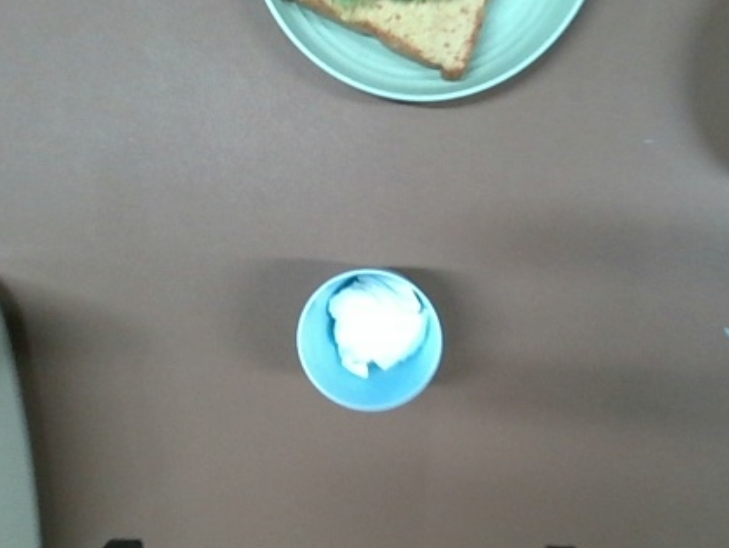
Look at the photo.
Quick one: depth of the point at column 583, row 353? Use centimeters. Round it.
43 centimeters from the camera.
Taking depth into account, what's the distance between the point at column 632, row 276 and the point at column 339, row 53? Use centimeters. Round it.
About 22 centimeters, straight-line.
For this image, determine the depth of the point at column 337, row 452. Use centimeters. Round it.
About 45 centimeters from the camera.
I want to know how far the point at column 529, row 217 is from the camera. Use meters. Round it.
The depth is 0.42 meters.
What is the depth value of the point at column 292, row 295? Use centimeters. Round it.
Maybe 44 centimeters.
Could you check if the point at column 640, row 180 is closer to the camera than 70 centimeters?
Yep
